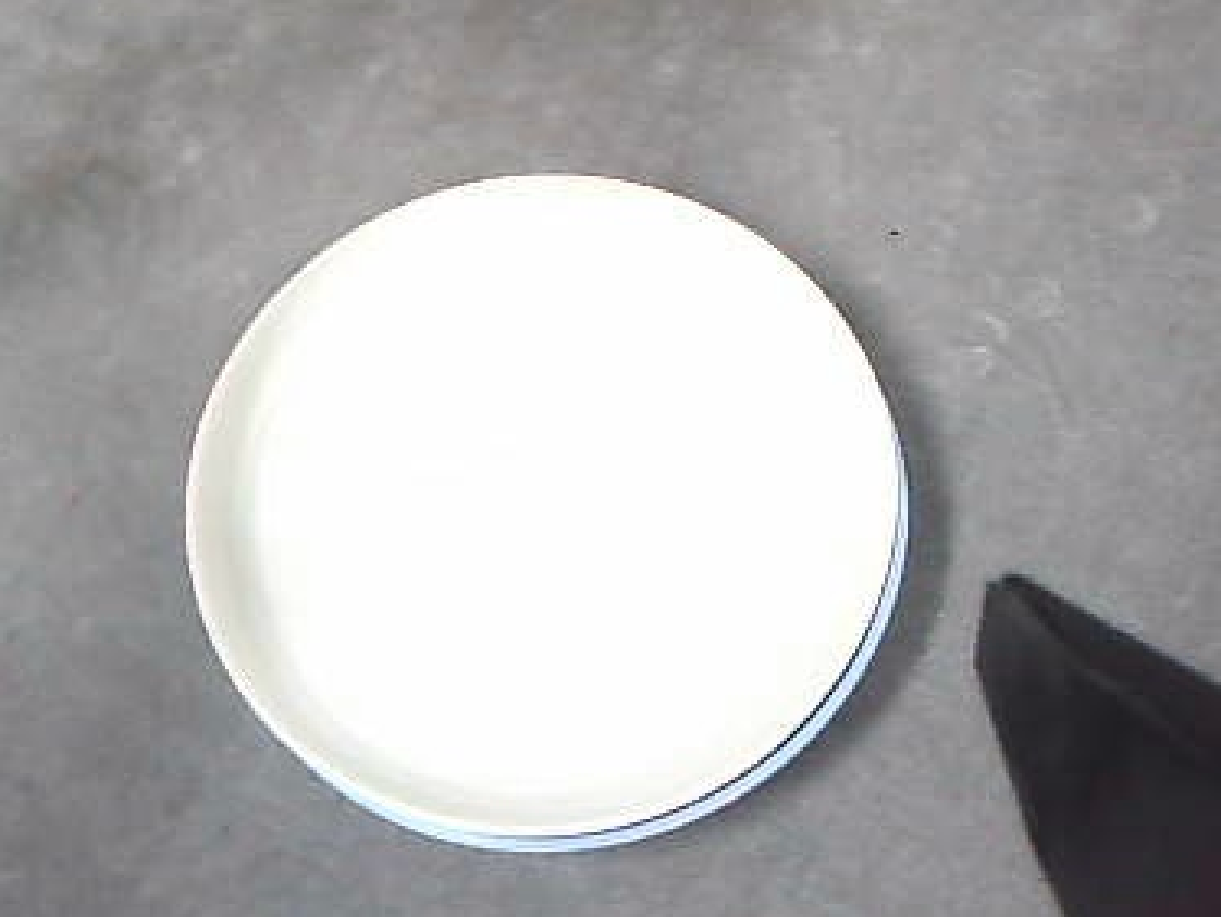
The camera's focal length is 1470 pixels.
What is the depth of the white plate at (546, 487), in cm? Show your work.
Physical size ~ 20.9 cm
Edge pixels: (190, 512), (902, 512)
Size in pixels = 902 - 190 = 712 px
Distance from the camera = focal length * physical size / size in pixels = 1470 * 20.9 / 712 = 43.2 cm
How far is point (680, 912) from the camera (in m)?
0.38
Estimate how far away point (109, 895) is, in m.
0.41
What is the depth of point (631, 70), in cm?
54.5
